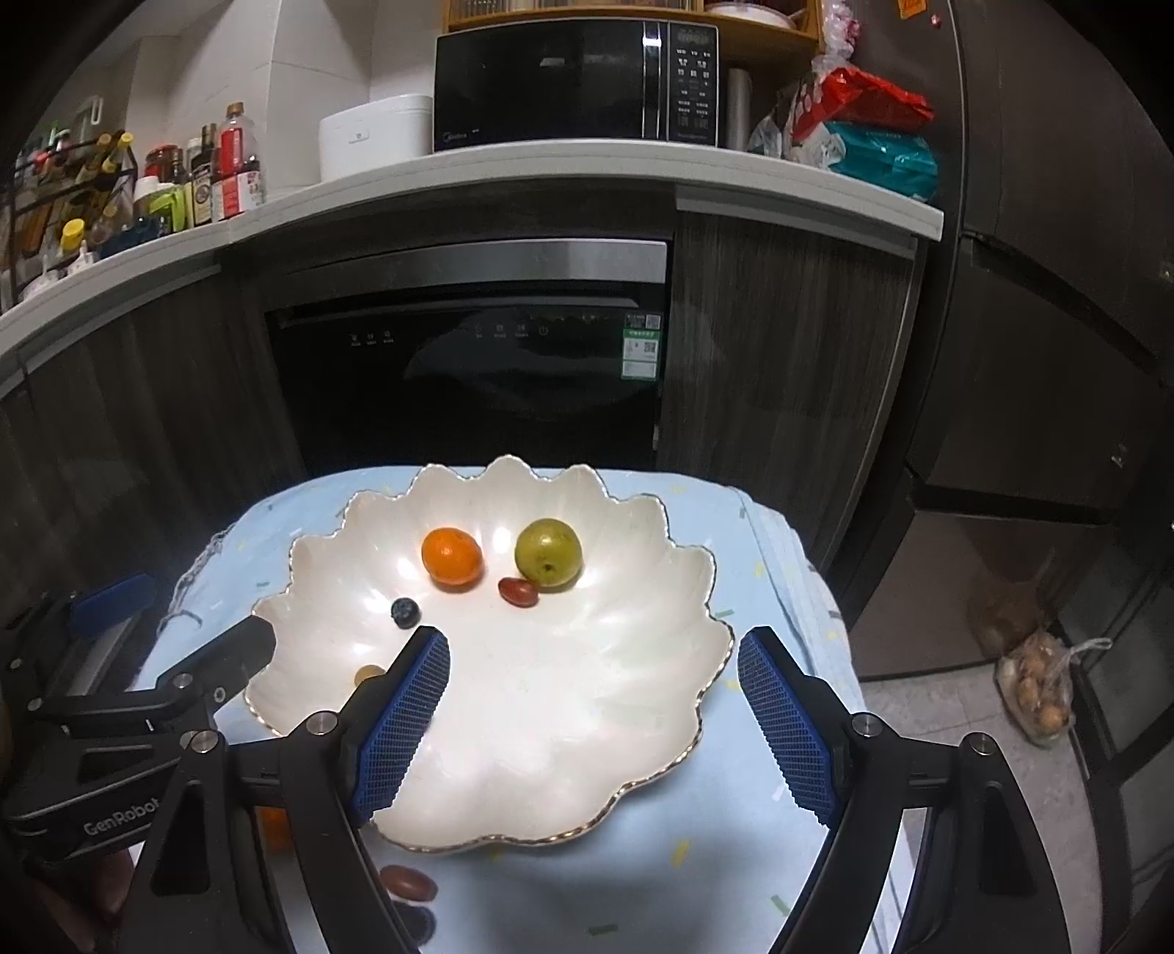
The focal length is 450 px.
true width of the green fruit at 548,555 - 0.047 m
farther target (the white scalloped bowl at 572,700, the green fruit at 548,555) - The green fruit
